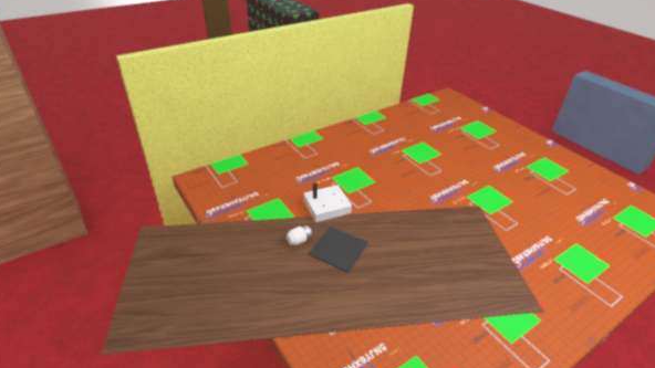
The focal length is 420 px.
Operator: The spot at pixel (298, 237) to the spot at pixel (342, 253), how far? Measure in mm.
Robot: 73 millimeters
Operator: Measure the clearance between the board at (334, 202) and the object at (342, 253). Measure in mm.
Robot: 20 millimeters
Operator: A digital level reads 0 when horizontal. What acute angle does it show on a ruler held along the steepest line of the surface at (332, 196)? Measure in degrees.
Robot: 0°
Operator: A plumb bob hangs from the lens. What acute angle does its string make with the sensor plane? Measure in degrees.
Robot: 39°
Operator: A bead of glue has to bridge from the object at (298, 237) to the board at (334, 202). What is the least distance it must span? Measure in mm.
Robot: 30 millimeters
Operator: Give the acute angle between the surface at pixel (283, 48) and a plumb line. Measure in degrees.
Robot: 0°
